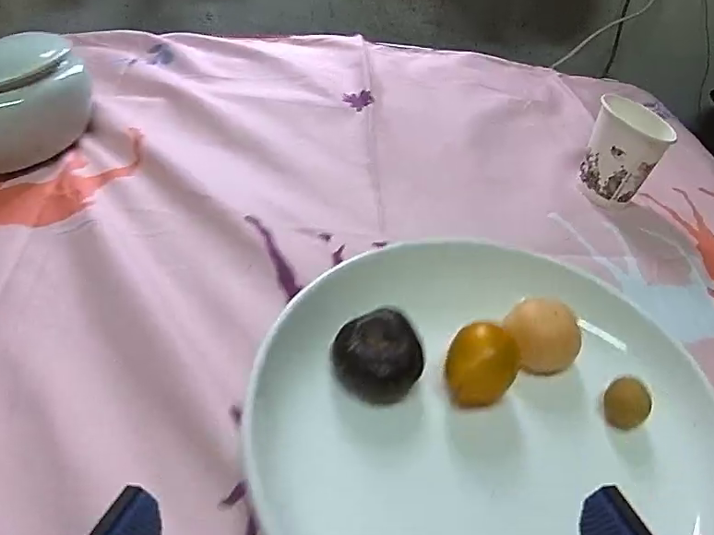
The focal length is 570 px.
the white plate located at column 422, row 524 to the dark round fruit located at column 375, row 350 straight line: 8.5 centimetres.
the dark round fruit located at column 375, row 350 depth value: 27.3 centimetres.
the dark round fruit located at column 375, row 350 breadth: 4.3 centimetres.
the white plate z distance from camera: 24.1 centimetres.
